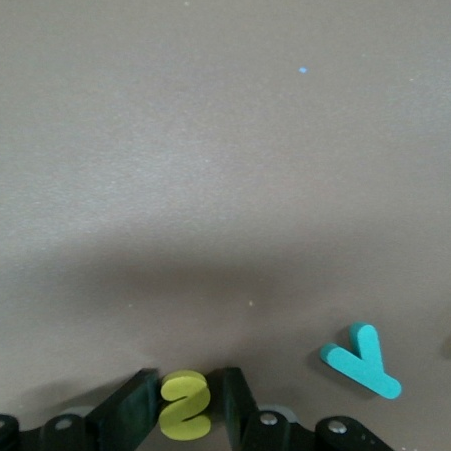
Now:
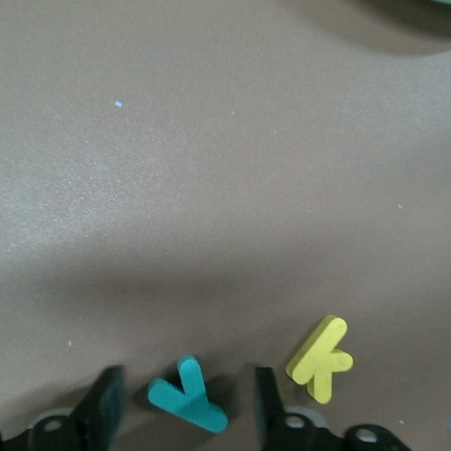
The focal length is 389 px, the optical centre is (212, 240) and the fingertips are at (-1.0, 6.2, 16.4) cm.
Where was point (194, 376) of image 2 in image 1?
[370, 342]
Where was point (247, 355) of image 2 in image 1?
[419, 324]
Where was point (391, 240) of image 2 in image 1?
out of view
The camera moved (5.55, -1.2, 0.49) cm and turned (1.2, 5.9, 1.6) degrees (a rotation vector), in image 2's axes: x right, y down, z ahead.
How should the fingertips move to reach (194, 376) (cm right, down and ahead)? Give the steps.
In image 1: (370, 342)
Lens distortion: small
With the camera's turn undone = (370, 342) rotated by (-1.2, -5.9, -1.6) degrees = (329, 343)
Disparity in x = 329 − 194 = 135 px
Pixels from centre = 329 − 212 = 117 px
Depth = (focal length × move right − pixels from centre × move ahead) / disparity = (389 × 5.55 − 117 × 0.49) / 135 = (2158.95 − 57.33) / 135 = 2101.62 / 135 = 15.6 cm
Right of the camera = (x − centre x) × depth / focal length = (194 − 212) × 15.6 / 389 = -0.7 cm
Down from the camera = (y − centre y) × depth / focal length = (376 − 240) × 15.6 / 389 = 5.5 cm
From the fingertips = (right, down, depth) − fingertips = (-0.7, 5.5, 15.6) − (-1.0, 6.2, 16.4) = (0.3, -0.7, -0.8) cm
Between the fingers? yes
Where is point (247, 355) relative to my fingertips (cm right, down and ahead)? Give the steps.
In image 1: (419, 324)
Lens distortion: small
With the camera's turn undone = (419, 324) rotated by (-1.2, -5.9, -1.6) degrees = (373, 323)
Disparity in x = 373 − 247 = 126 px
Pixels from centre = 373 − 212 = 161 px
Depth = (focal length × move right − pixels from centre × move ahead) / disparity = (389 × 5.55 − 161 × 0.49) / 126 = (2158.95 − 78.89) / 126 = 2080.06 / 126 = 16.5 cm
Right of the camera = (x − centre x) × depth / focal length = (247 − 212) × 16.5 / 389 = 1.5 cm
Down from the camera = (y − centre y) × depth / focal length = (355 − 240) × 16.5 / 389 = 4.9 cm
From the fingertips = (right, down, depth) − fingertips = (1.5, 4.9, 16.5) − (-1.0, 6.2, 16.4) = (2.5, -1.3, 0.1) cm
Between the fingers? maybe
